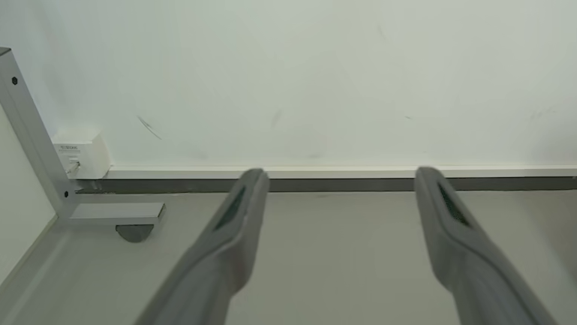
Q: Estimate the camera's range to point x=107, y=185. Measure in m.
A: about 0.87 meters
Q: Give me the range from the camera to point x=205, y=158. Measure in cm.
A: about 84 centimeters
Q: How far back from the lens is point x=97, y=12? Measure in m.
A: about 0.68 meters
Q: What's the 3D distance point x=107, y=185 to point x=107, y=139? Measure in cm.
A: about 11 centimeters
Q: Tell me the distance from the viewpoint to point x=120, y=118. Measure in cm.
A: about 80 centimeters
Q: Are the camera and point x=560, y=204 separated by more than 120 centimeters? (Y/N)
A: N
